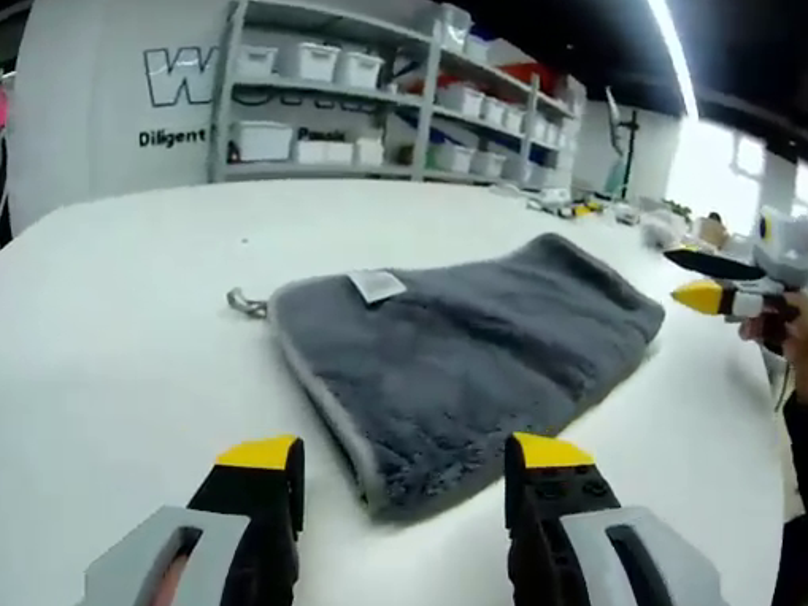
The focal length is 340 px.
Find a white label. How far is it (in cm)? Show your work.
Pixel: (378, 284)
Edge pixels: (356, 287), (405, 287)
Apparent size = 405 - 356 = 49 px
Real size ≈ 3.6 cm
Distance from the camera = focal length × real size / apparent size = 340 × 3.6 / 49 = 25.0 cm
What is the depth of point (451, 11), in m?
2.186
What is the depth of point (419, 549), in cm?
10.3
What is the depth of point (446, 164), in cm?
312.3
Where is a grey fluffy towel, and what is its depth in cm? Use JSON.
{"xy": [423, 378], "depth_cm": 16.7}
